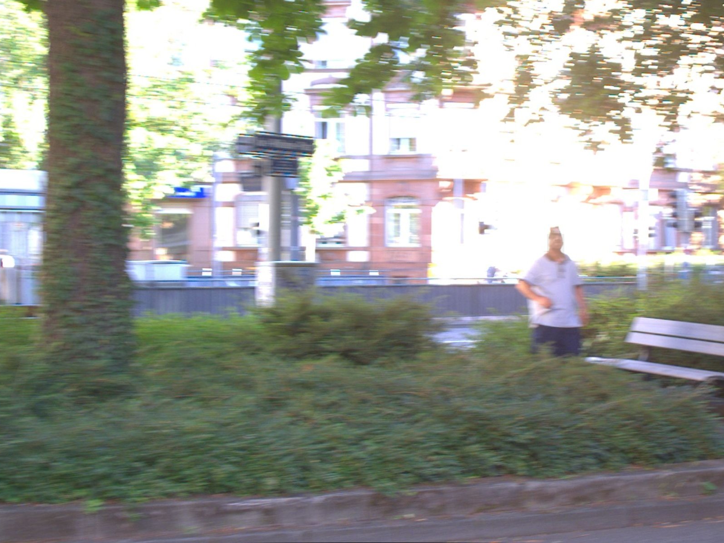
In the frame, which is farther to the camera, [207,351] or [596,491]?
[207,351]

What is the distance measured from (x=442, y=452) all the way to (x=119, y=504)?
1.94 m

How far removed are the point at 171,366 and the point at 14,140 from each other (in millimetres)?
38552

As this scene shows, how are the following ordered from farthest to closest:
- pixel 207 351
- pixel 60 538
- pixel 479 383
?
pixel 207 351, pixel 479 383, pixel 60 538

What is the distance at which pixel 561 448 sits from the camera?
30.9 ft

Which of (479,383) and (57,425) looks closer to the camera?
(57,425)

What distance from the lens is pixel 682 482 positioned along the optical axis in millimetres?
9424

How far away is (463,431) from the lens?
9.33 meters

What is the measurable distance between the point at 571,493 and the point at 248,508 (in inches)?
77.7

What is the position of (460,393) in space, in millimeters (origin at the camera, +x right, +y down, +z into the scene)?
(637, 788, 10048)

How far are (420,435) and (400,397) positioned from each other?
76 cm

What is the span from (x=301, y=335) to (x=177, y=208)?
170 feet

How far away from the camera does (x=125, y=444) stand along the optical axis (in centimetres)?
859

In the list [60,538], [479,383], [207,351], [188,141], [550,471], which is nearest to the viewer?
[60,538]

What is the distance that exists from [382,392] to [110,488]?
7.68 ft

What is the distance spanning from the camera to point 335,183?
5878cm

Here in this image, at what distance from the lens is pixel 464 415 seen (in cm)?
949

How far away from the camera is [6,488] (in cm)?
818

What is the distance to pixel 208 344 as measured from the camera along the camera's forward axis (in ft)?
42.2

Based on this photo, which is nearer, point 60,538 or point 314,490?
point 60,538

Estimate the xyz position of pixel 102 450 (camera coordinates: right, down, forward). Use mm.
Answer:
(-1425, 975, 8530)

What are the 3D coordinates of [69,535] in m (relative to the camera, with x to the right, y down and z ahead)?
(-1.51, 1.36, 8.03)

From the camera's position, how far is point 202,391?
10.5 m
